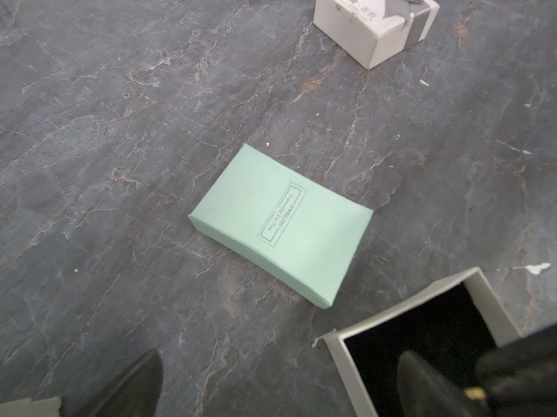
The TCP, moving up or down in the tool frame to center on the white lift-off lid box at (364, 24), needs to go 12.9 centimeters up.
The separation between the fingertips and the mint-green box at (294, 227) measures 5.3 centimeters.
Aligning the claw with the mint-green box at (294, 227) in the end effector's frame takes 0.6 centimeters right and 3.0 centimeters up.
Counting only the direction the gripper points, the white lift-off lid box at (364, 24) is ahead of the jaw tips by 17.5 centimeters.
